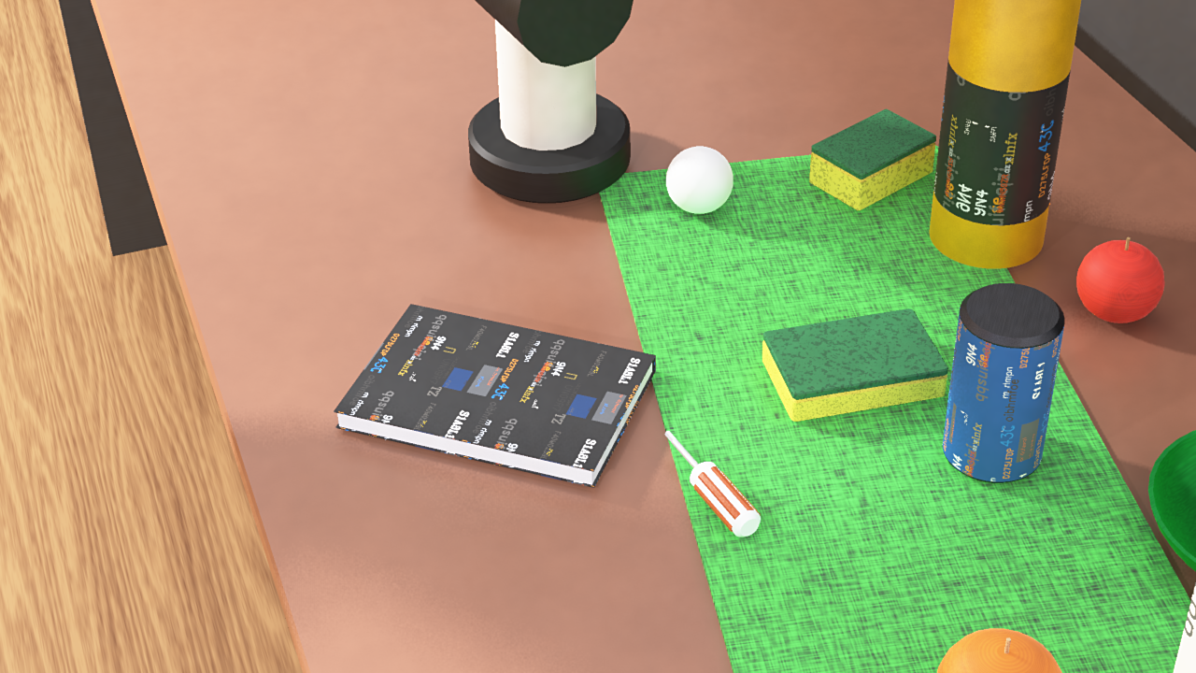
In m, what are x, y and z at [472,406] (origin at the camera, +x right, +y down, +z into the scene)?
(-0.086, 0.048, 1.313)

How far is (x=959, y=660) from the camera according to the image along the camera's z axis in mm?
1065

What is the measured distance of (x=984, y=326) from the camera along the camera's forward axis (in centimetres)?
120.1

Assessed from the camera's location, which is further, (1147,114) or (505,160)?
(1147,114)

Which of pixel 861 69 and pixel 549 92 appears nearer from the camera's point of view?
pixel 549 92

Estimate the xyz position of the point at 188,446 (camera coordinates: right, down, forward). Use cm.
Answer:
(-52.3, 14.0, 243.8)

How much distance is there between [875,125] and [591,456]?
1.447 ft

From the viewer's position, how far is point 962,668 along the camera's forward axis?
1.060 meters

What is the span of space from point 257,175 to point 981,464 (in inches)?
26.05

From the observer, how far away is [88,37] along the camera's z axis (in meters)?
2.561

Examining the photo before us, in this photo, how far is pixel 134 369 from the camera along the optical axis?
8.410ft

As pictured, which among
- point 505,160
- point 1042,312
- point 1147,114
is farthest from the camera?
point 1147,114

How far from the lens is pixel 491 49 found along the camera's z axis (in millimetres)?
1740

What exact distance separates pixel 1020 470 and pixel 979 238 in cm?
24.5

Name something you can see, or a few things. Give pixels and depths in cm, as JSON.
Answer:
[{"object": "sponge", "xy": [854, 365], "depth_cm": 132.5}, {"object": "can", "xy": [1002, 381], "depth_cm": 120.9}]

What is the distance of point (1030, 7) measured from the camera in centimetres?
131.9

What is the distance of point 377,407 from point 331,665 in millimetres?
220

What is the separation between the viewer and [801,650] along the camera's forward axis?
1152 mm
